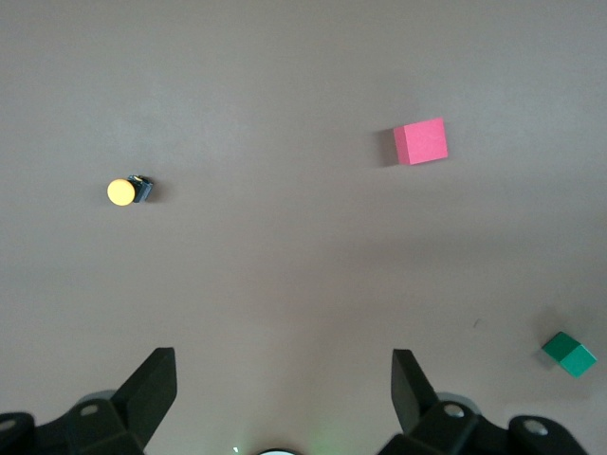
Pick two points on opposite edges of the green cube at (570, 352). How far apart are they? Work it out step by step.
Real span ~ 5.1 cm
Opposite edges: (560, 364), (579, 343)
Apparent span = sqrt((579 - 560)**2 + (364 - 343)**2) = 28 px
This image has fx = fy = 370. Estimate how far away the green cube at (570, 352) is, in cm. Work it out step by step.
Distance = focal length * real span / apparent span = 370 * 5.1 / 28 = 67.4 cm
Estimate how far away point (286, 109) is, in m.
0.591
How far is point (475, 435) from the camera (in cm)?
9.7
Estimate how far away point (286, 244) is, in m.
0.637
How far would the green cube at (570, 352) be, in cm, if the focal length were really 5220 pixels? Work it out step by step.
Distance = focal length * real span / apparent span = 5220 * 5.1 / 28 = 950.8 cm
